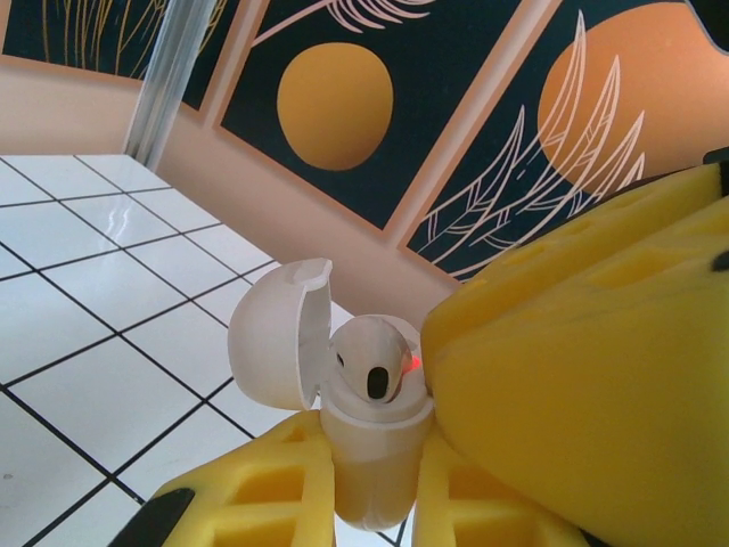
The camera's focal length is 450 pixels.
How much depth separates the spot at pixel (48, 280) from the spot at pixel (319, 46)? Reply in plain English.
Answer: 225 mm, approximately.
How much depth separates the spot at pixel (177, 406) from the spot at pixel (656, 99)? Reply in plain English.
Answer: 167 mm, approximately.
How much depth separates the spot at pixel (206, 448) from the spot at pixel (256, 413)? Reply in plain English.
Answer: 57 mm, approximately.
